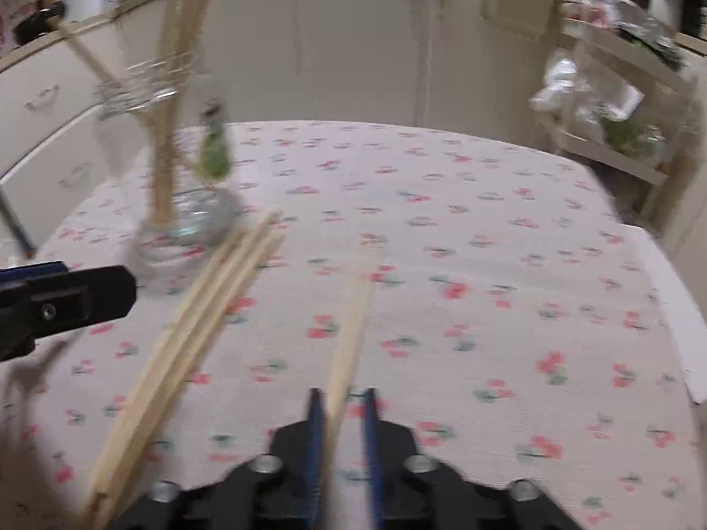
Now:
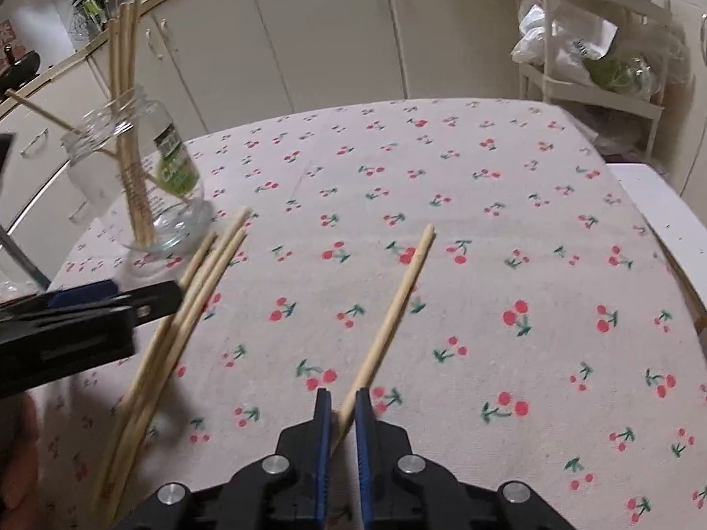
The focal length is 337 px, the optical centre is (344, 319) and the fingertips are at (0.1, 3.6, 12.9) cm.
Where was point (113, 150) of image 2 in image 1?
[151, 115]
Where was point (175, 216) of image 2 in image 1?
[197, 202]
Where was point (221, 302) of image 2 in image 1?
[252, 307]
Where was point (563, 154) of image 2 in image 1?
[590, 216]
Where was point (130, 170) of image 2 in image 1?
[165, 141]
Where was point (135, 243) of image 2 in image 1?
[150, 222]
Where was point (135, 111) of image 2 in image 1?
[187, 78]
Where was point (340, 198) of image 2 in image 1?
[382, 219]
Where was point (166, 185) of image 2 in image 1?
[204, 166]
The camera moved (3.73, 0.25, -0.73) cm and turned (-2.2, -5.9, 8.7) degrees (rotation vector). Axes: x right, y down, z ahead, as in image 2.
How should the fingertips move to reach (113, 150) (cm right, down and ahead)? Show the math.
In image 1: (151, 115)
Lens distortion: too large to triangulate
Estimated depth ≈ 15.0 cm
Right of the camera ≈ -14.1 cm
Down from the camera ≈ -10.3 cm
From the fingertips = (right, down, depth) - fingertips = (-14.1, -10.3, 15.0) - (0.1, 3.6, 12.9) = (-14.2, -13.9, 2.1) cm
Between the fingers? no
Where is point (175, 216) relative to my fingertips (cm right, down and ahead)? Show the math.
In image 1: (197, 202)
Lens distortion: too large to triangulate
Estimated depth ≈ 20.7 cm
Right of the camera ≈ -11.9 cm
Down from the camera ≈ -7.2 cm
From the fingertips = (right, down, depth) - fingertips = (-11.9, -7.2, 20.7) - (0.1, 3.6, 12.9) = (-12.0, -10.8, 7.8) cm
Between the fingers? no
